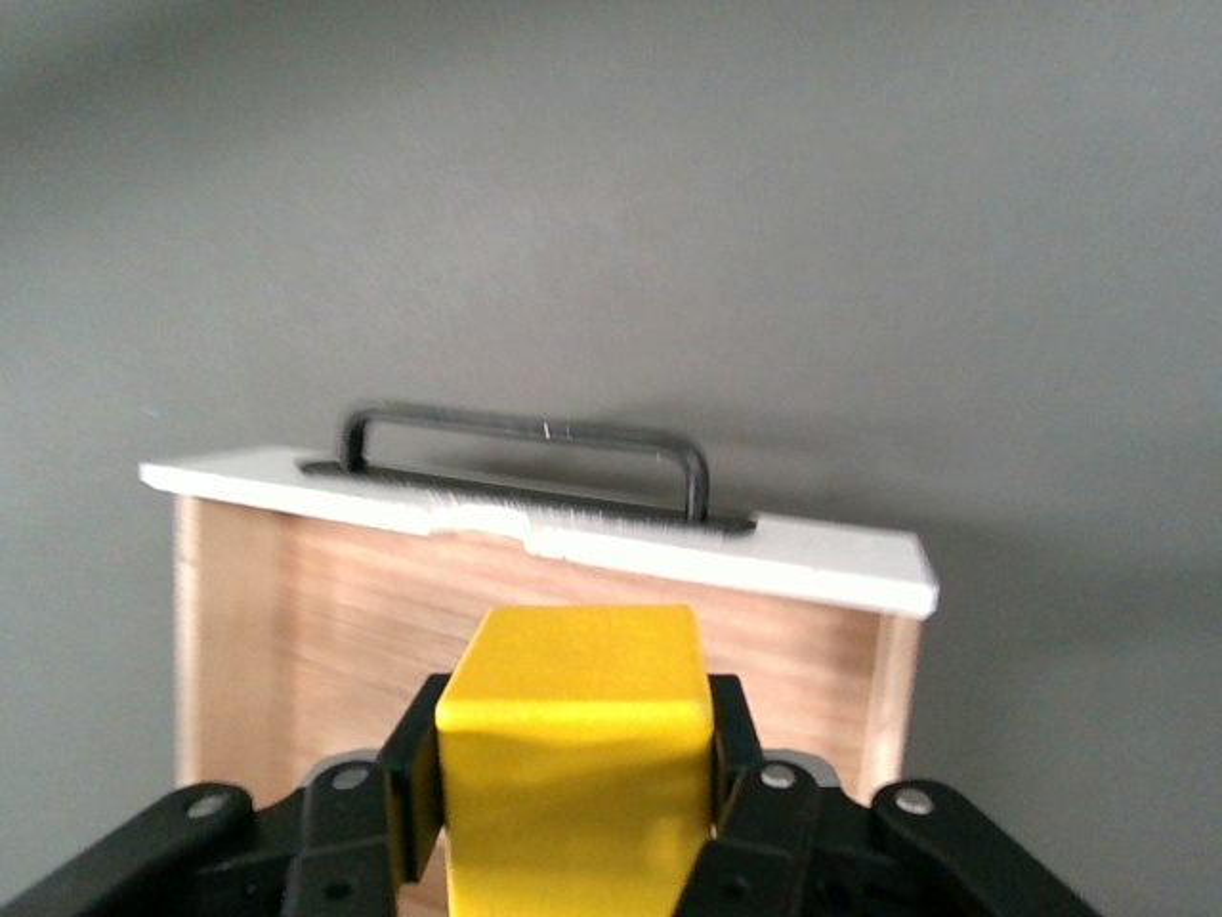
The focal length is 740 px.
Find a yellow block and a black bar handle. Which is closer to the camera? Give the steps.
Yellow block: pixel (575, 711), depth ~ 12.1 cm
Black bar handle: pixel (613, 438), depth ~ 32.5 cm
Compare the depths: 12.1 < 32.5
Answer: yellow block
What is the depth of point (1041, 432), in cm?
37.1
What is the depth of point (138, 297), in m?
0.52
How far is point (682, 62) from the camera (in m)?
0.39
